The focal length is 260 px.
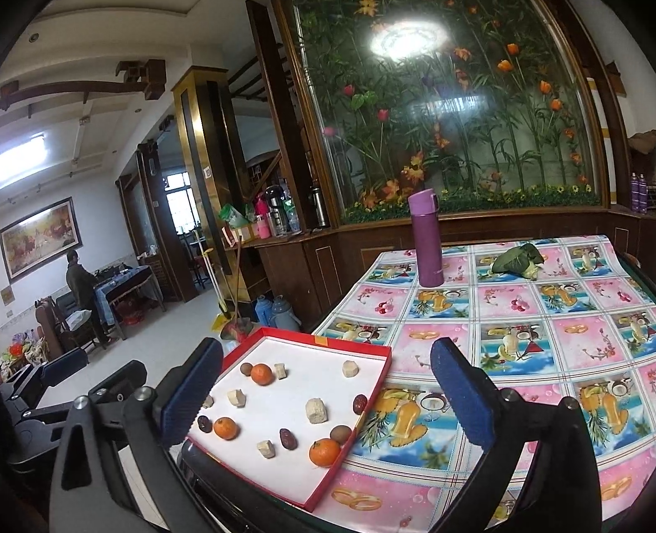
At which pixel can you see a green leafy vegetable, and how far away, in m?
(516, 259), 0.485 m

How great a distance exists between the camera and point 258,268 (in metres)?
2.33

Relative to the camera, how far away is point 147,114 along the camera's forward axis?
237.0 centimetres

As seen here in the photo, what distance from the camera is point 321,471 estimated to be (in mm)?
213

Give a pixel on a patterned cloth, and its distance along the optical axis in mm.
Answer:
(537, 327), 317 mm

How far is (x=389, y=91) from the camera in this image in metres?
1.22

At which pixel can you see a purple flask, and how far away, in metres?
(427, 240), 0.541 metres

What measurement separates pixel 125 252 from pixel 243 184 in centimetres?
347.9

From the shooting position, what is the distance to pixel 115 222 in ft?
11.72

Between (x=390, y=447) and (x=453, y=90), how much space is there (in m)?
1.56

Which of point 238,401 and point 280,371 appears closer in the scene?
point 238,401

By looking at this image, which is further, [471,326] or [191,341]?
[191,341]

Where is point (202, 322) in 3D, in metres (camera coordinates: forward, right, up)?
(2.582, -1.406, -0.625)

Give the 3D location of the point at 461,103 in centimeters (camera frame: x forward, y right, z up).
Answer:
(106.2, 74.0, 90.3)

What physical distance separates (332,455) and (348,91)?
5.614ft

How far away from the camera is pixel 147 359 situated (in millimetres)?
1987

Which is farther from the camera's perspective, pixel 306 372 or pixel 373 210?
pixel 373 210

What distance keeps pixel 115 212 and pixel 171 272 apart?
209.1 centimetres

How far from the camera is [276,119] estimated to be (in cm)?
155.7

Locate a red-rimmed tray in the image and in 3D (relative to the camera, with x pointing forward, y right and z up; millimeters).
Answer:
(320, 340), at (426, -12, -126)

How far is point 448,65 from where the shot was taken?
98.3 cm
